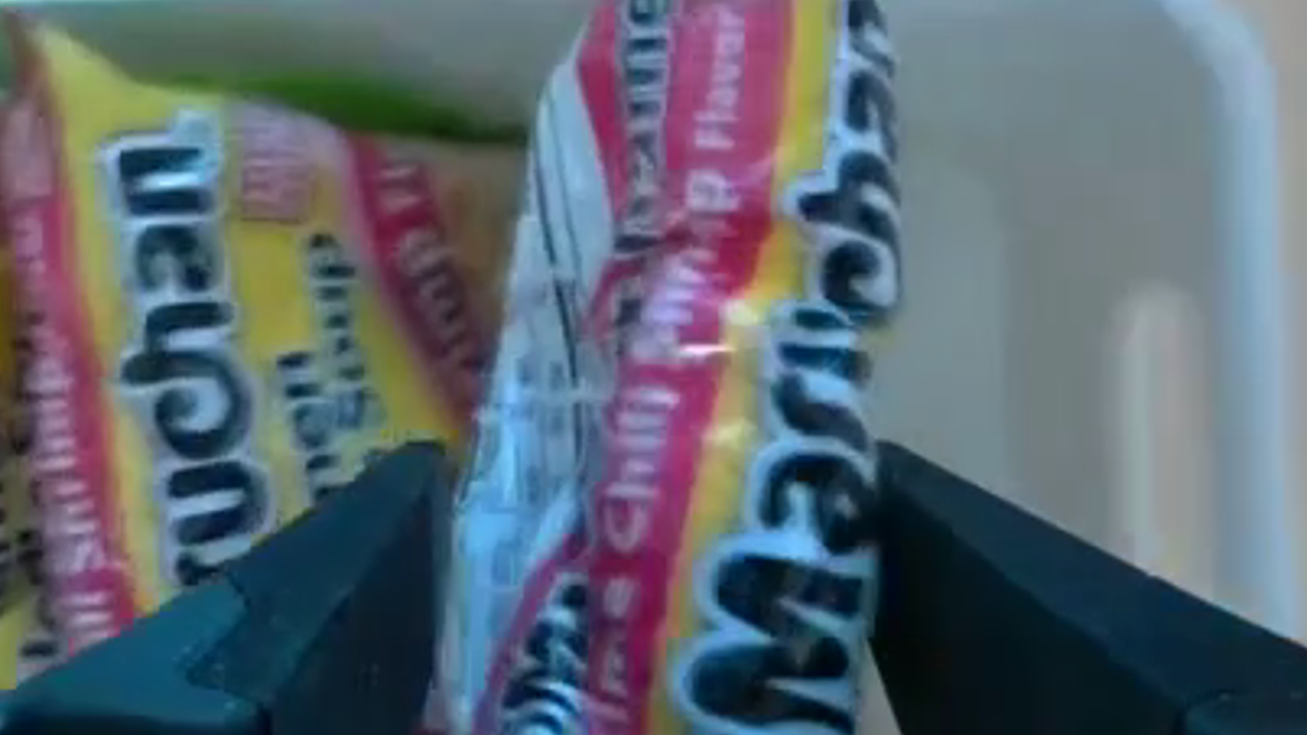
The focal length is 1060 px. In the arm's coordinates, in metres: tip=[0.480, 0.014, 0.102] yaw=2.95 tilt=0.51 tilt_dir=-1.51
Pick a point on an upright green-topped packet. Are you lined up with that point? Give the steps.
Upright green-topped packet: at (684, 352)
Where the gripper would land: (643, 480)
Offset right in the image: about 0.004 m
Offset up in the image: about 0.011 m
Image right, in the arm's axes = (cos(yaw), sin(yaw)) = (cos(2.95), sin(2.95)) = (-0.982, 0.190)
Image up, in the arm's axes = (-sin(yaw), cos(yaw)) = (-0.190, -0.982)
Move = offset right * image right + offset up * image up = 0.004 * (-0.982, 0.190) + 0.011 * (-0.190, -0.982) = (-0.006, -0.010) m
Target = tip + move = (0.480, 0.014) + (-0.006, -0.010) = (0.474, 0.004) m
Distance to move = sqrt((-0.006)^2 + (-0.010)^2) = 0.012 m
Lined up (within 0.02 m)? 0.012 < 0.02, so yes
